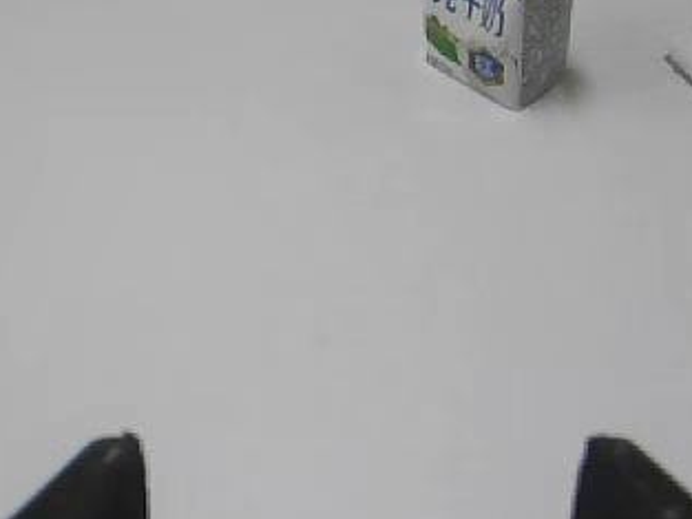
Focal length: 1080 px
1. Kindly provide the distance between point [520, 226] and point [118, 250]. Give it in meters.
0.174 meters or so.
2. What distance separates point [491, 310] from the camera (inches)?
About 17.1 inches from the camera.
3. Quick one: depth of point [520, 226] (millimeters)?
Its depth is about 465 millimeters.
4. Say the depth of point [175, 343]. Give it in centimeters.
It's 43.4 centimeters away.
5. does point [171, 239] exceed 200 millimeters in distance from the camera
yes
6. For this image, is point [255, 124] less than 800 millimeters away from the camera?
yes
